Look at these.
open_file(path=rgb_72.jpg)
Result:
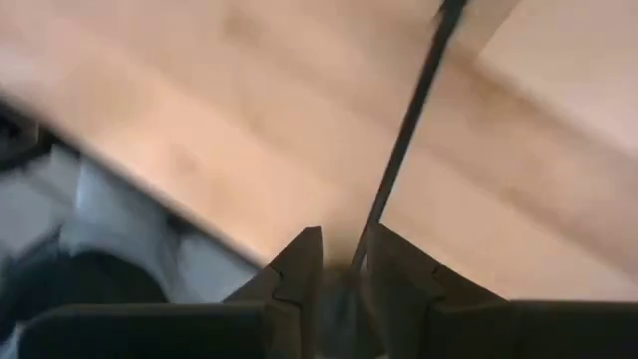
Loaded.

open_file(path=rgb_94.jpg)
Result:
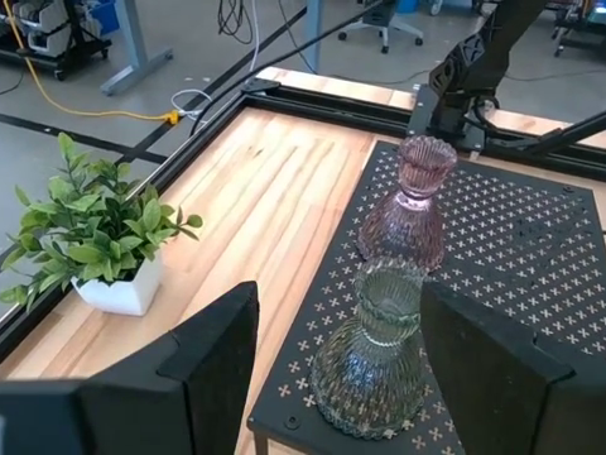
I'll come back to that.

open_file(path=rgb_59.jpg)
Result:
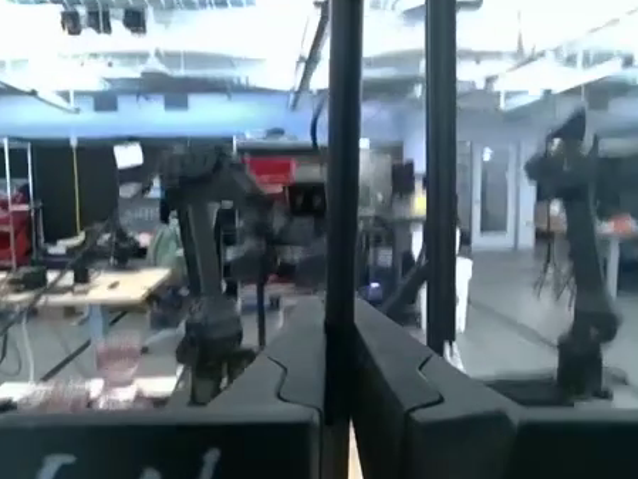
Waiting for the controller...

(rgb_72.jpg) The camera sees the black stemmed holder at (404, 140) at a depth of 161 mm.
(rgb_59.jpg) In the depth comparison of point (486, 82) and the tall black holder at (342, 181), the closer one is the tall black holder at (342, 181).
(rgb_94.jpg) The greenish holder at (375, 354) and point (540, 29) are 4856 mm apart.
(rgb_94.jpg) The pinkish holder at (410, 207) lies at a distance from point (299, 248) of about 238 mm.
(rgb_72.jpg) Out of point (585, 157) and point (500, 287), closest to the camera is point (585, 157).
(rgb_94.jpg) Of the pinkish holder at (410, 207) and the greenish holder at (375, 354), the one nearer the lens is the greenish holder.
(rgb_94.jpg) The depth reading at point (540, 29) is 3985 mm.
